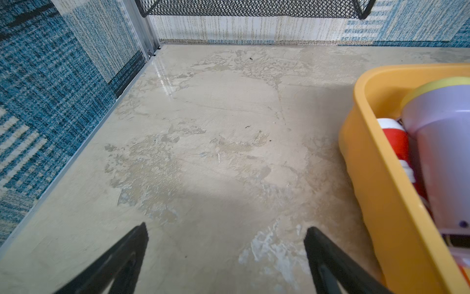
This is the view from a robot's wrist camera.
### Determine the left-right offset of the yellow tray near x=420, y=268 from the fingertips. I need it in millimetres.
Right 98 millimetres

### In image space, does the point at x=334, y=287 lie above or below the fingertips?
Below

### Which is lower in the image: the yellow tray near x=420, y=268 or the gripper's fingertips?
The yellow tray near x=420, y=268

